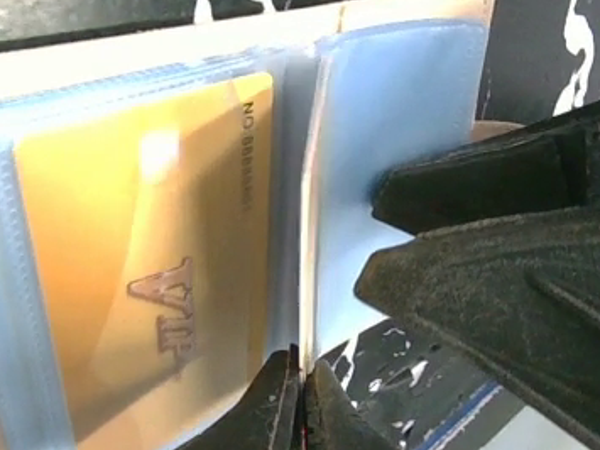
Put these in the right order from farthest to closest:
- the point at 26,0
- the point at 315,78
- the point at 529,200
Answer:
1. the point at 529,200
2. the point at 315,78
3. the point at 26,0

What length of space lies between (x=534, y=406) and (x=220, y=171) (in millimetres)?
81

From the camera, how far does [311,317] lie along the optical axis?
0.583 ft

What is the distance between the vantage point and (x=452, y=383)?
0.30 metres

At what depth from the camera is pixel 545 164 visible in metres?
0.17

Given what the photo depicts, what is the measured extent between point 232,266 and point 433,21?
7.9cm

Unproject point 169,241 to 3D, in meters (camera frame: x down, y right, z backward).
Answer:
(0.003, -0.026, -0.133)

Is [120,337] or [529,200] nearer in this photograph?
[120,337]

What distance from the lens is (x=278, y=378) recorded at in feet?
0.40

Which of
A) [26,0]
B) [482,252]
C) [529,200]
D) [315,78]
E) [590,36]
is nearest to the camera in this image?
[26,0]

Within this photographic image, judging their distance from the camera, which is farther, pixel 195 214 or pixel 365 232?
pixel 365 232

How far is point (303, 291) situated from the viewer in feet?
0.55

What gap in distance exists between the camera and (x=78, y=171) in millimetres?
113

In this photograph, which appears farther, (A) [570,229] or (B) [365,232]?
(B) [365,232]

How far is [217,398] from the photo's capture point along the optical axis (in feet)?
0.55

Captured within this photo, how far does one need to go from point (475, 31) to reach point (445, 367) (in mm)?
157

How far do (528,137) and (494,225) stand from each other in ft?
0.17

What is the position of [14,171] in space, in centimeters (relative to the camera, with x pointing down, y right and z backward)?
(-0.8, -4.5, -10.6)

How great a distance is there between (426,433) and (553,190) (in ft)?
0.55

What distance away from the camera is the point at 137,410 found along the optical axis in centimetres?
14.7

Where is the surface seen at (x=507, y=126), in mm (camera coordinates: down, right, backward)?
(-31, 66, -213)

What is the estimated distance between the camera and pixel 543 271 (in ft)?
0.41

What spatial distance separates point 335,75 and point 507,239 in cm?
5.4
